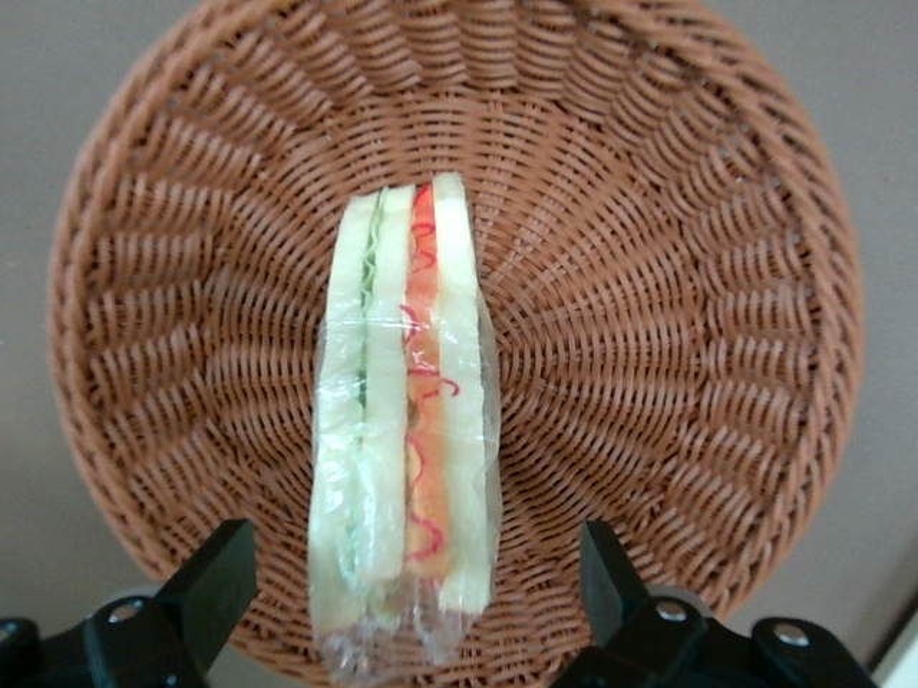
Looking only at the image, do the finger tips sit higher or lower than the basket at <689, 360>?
In the image, the finger tips appear lower than the basket at <689, 360>.
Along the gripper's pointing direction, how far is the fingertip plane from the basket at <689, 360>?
Around 8.3 cm forward.
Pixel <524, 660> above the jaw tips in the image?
No.
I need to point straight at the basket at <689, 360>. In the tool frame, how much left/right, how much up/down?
It's 11.1 cm to the right and 3.5 cm up in the gripper's frame.
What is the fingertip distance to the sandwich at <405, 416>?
I estimate 3.6 cm.
